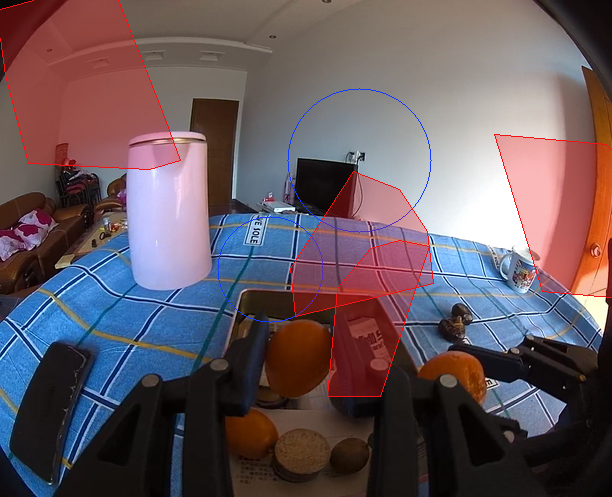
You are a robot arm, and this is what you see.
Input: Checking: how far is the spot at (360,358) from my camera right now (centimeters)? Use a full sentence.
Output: Seen from the camera, the spot at (360,358) lies at a depth of 8.2 cm.
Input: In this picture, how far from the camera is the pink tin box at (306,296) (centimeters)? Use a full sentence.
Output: The camera sees the pink tin box at (306,296) at a depth of 24.8 cm.
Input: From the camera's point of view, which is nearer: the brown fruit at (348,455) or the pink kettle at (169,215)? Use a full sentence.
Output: Comparing the brown fruit at (348,455) and the pink kettle at (169,215), the smaller distance from the camera belongs to the brown fruit.
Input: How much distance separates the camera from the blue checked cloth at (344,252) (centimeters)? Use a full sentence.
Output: Seen from the camera, the blue checked cloth at (344,252) lies at a depth of 43.7 cm.
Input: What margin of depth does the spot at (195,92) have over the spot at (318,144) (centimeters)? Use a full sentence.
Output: Relative to the camera, the spot at (195,92) is deeper than the spot at (318,144) by 93.8 cm.
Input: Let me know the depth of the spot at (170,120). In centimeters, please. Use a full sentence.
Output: In this image, the depth of the spot at (170,120) is roughly 302.1 cm.
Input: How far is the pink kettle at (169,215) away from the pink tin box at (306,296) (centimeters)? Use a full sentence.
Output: Going straight from the pink kettle at (169,215) to the pink tin box at (306,296) covers 20.4 cm.
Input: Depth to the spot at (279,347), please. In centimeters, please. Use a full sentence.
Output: The depth of the spot at (279,347) is 10.3 cm.
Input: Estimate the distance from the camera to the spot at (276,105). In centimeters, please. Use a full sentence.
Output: Measured from the camera, the spot at (276,105) is 267.0 cm away.
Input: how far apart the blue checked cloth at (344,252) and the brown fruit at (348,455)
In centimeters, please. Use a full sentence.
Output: Between the blue checked cloth at (344,252) and the brown fruit at (348,455), the distance is 36.2 cm.
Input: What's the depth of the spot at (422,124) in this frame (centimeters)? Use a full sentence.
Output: As far as I can tell, the spot at (422,124) is 117.7 cm from the camera.
